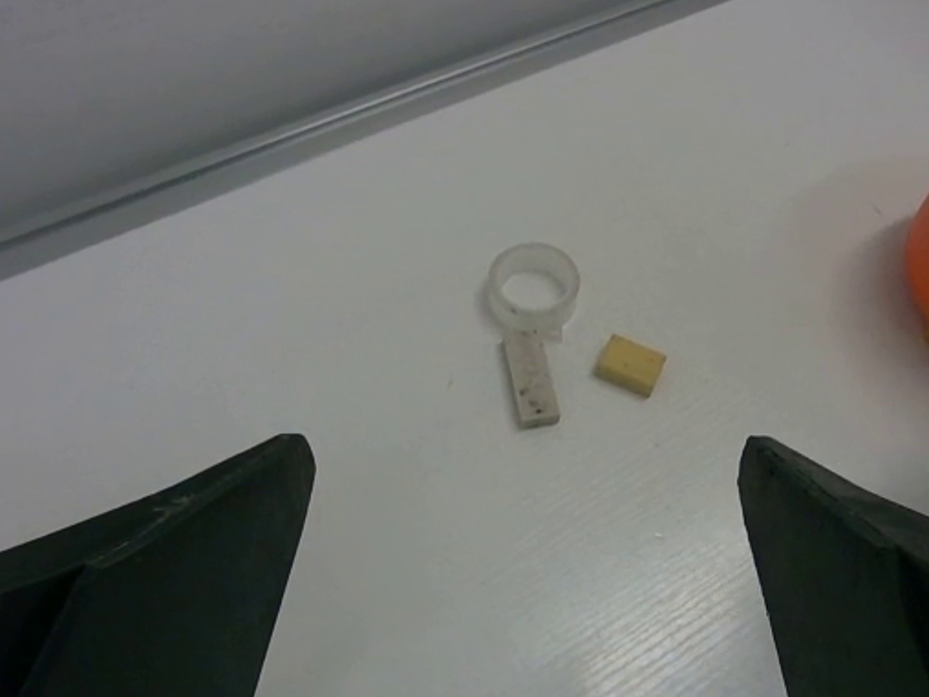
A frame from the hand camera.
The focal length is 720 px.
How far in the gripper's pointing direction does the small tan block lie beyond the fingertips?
16.2 centimeters forward.
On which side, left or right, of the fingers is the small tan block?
I'd say right.
